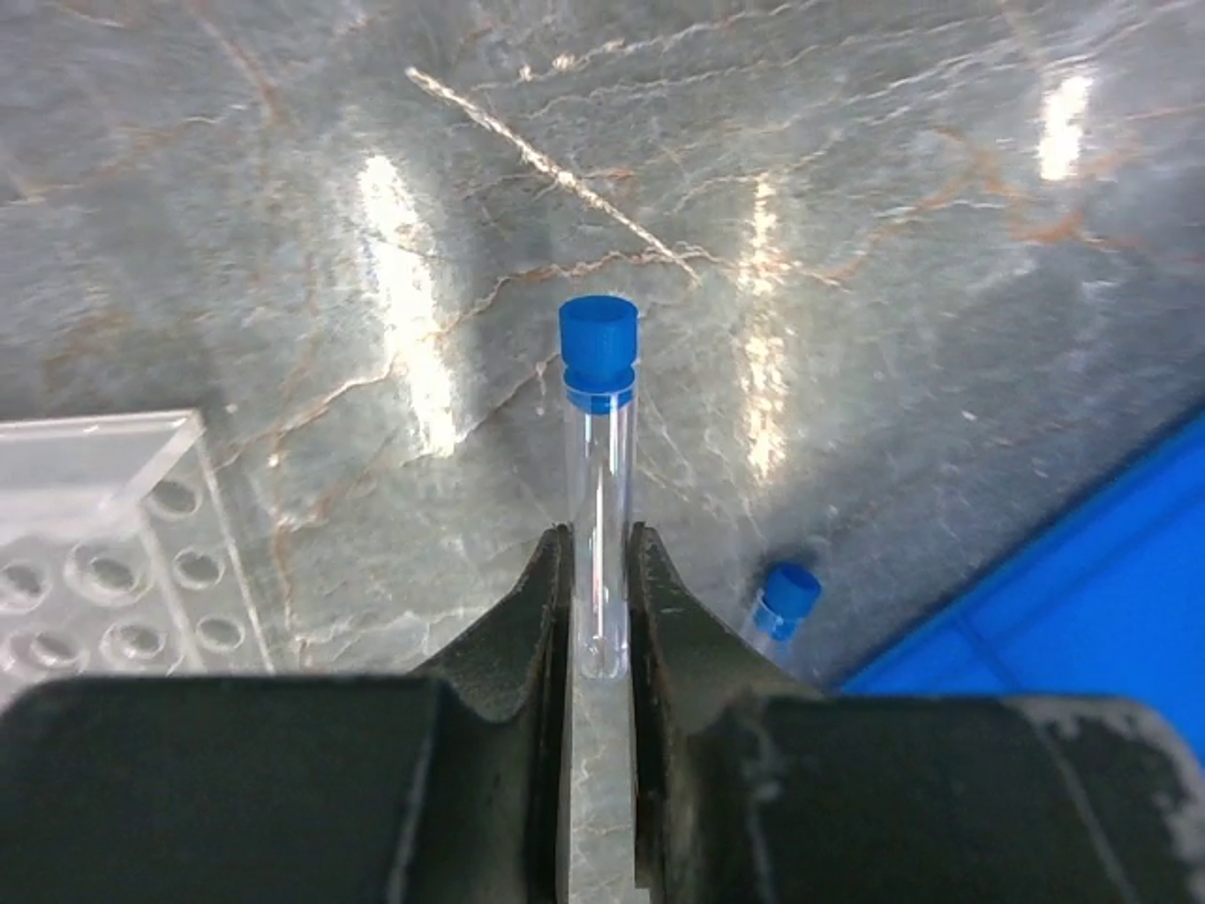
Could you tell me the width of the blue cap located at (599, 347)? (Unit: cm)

1.2

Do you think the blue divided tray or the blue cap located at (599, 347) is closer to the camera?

blue cap

